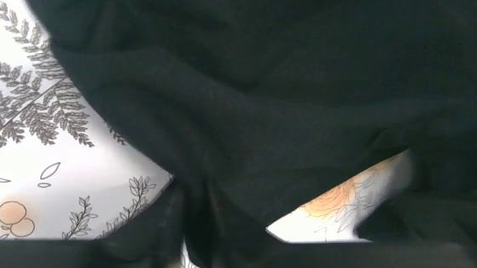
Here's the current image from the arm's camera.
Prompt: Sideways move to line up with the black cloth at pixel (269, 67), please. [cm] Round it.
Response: 4 cm to the right.

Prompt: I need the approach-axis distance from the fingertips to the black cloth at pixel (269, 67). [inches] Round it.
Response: 2 in.

